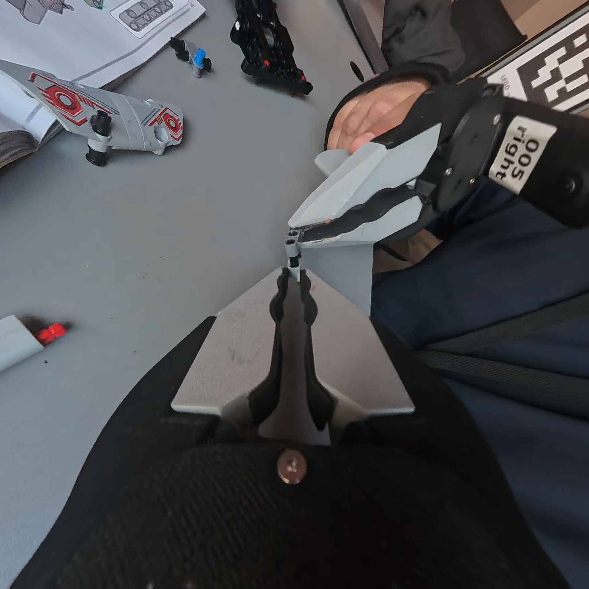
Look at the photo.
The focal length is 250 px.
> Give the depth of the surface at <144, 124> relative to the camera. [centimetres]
Estimated at 12.7cm.
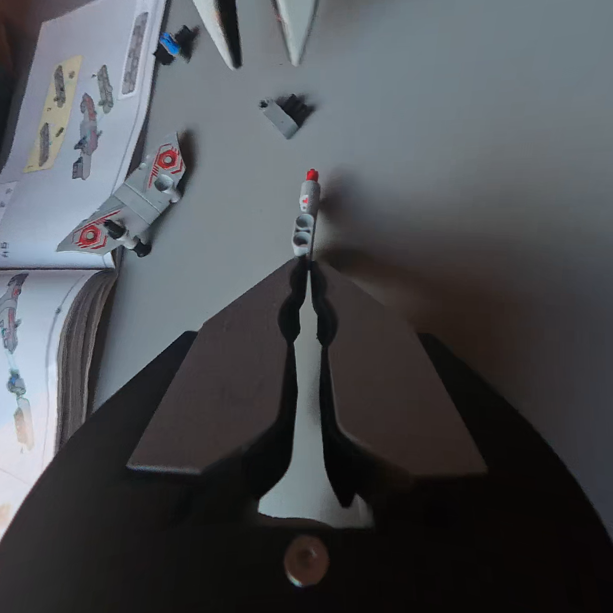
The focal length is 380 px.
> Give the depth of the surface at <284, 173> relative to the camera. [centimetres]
Estimated at 17.0cm.
